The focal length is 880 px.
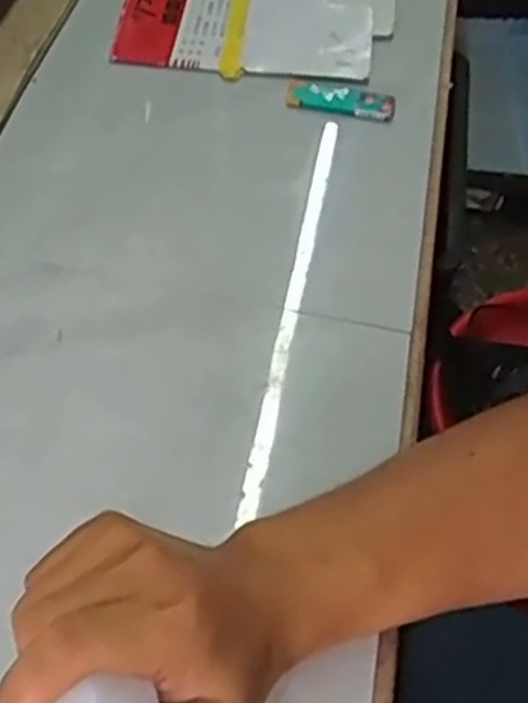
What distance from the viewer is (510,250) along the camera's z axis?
1471mm

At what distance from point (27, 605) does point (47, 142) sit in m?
0.352

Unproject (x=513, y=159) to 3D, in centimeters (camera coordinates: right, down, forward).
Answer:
(43.3, -33.5, 154.0)

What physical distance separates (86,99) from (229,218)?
153mm

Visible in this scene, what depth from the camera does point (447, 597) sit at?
440 millimetres

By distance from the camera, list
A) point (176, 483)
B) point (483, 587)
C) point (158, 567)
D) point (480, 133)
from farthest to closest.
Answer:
point (480, 133), point (176, 483), point (483, 587), point (158, 567)

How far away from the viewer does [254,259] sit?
0.558 m

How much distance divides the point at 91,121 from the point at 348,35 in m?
0.218

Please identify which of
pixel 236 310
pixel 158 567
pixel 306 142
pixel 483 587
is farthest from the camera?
pixel 306 142

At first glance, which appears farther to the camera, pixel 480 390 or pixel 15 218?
pixel 480 390

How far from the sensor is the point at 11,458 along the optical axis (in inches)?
19.17

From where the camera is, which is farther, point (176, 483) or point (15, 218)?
point (15, 218)

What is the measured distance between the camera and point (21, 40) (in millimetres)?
646

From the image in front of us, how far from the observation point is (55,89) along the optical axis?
623 mm

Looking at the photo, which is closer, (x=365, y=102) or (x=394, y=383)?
(x=394, y=383)

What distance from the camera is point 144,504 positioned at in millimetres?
486

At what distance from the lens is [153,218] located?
0.577 m

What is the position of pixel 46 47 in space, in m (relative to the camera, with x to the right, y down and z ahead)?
(-0.169, -0.235, 0.646)

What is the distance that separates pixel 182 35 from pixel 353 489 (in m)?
0.408

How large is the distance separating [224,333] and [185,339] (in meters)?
0.024

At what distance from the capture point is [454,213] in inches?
39.40

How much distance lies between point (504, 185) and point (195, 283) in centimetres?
103.5

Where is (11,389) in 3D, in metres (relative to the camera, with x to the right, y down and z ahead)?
(-0.147, 0.022, 0.509)
